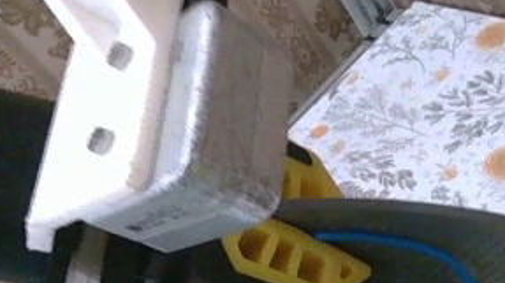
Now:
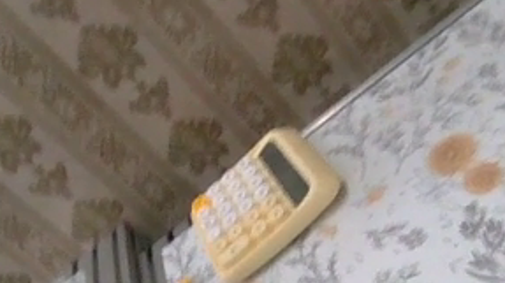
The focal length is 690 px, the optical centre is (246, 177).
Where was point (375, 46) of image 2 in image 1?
hidden
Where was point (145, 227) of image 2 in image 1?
out of view
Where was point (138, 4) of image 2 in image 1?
out of view
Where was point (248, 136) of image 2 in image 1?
out of view
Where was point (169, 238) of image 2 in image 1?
out of view
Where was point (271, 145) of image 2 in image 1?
out of view
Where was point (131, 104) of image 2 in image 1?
out of view
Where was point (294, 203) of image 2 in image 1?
out of view
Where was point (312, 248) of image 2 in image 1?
out of view
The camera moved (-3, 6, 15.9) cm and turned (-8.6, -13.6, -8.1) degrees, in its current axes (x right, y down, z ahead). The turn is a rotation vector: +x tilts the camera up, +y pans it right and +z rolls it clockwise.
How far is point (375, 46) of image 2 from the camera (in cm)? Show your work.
Same point in image 1: hidden, so can't triangulate
Estimated depth: about 72.9 cm
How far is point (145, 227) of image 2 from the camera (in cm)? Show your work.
Same point in image 1: out of view, so can't triangulate
Estimated depth: about 78.5 cm
